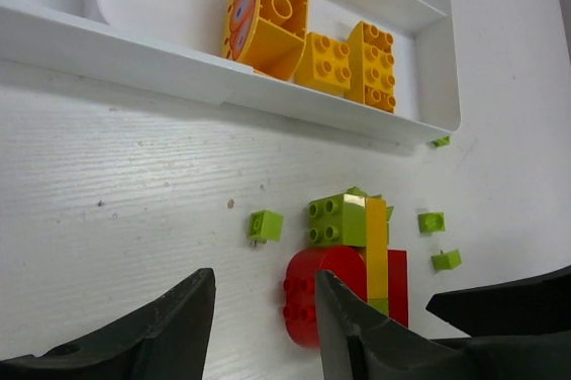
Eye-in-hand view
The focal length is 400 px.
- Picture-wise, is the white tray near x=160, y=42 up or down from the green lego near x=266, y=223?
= up
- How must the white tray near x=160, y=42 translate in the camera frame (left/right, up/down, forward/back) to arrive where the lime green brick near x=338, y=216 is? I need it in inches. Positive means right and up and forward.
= [3.4, -2.8, 2.8]
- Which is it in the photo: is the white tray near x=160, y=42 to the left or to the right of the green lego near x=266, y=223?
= left
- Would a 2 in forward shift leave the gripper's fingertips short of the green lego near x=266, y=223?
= yes
